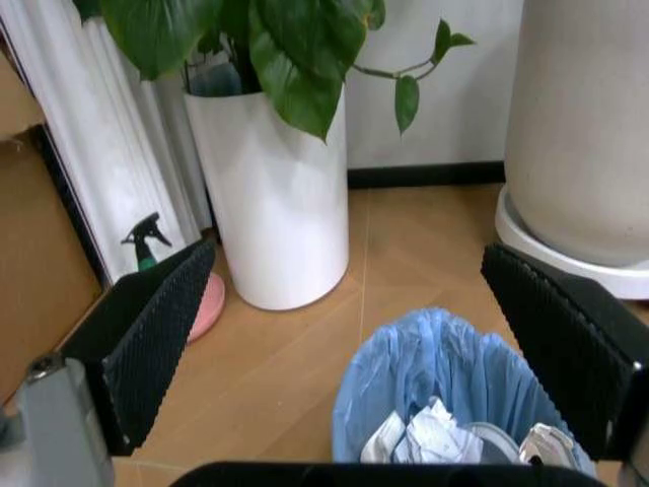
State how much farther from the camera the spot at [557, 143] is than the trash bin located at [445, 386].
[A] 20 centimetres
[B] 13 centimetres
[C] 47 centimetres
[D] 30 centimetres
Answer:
[A] 20 centimetres
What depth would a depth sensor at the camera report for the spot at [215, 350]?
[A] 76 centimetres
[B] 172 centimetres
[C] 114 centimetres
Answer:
[A] 76 centimetres
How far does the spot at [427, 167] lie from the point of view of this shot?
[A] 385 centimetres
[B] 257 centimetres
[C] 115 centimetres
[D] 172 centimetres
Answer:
[C] 115 centimetres
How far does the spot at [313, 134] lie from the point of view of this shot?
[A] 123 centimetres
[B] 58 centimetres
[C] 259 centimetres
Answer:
[B] 58 centimetres
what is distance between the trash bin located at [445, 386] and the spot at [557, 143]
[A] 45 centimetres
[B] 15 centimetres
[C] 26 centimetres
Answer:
[A] 45 centimetres
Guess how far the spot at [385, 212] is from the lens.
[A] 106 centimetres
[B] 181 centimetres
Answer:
[A] 106 centimetres
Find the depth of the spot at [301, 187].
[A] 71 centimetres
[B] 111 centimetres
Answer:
[A] 71 centimetres
